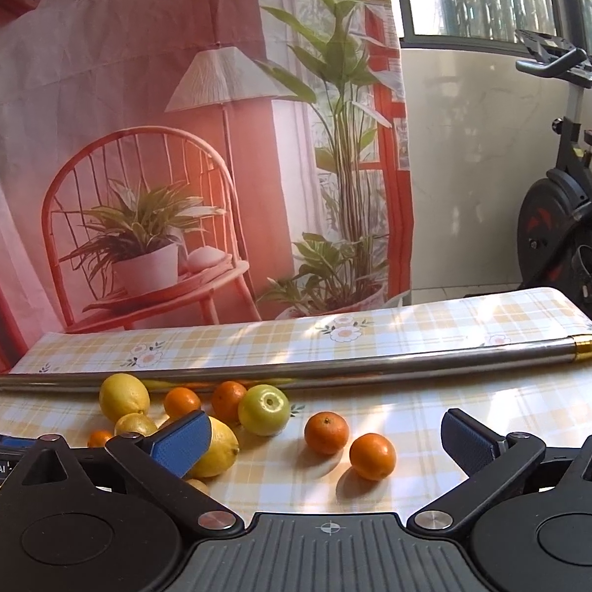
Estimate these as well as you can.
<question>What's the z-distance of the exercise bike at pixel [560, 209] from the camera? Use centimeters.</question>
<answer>Its depth is about 91.6 centimeters.</answer>
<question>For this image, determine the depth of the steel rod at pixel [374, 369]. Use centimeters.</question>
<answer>It's about 35.8 centimeters away.</answer>
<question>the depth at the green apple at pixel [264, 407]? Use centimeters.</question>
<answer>The green apple at pixel [264, 407] sits about 31.1 centimeters away.</answer>
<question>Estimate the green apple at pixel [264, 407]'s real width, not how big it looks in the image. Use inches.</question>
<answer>Probably around 1.8 inches.</answer>
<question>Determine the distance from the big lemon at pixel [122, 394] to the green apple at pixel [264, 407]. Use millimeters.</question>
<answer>It's about 155 millimeters.</answer>
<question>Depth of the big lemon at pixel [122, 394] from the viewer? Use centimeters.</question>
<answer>Around 32.9 centimeters.</answer>
